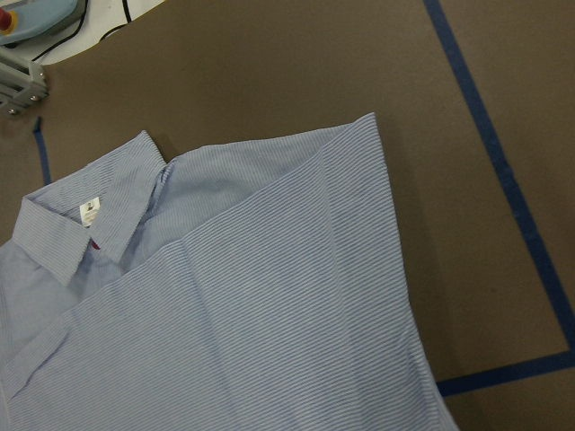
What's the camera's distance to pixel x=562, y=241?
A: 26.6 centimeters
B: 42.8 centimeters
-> A
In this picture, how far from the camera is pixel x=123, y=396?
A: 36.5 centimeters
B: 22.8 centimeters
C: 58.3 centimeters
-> A
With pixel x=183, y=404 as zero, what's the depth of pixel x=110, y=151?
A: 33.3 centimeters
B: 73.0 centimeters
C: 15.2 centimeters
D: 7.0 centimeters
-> D
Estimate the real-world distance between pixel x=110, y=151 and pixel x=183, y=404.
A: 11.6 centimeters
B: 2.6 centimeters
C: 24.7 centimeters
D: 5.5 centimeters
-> C
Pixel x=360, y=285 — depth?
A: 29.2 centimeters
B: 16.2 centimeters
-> A
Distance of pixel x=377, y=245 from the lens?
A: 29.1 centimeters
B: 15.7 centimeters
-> A
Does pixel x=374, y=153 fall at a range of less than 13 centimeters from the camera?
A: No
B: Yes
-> A
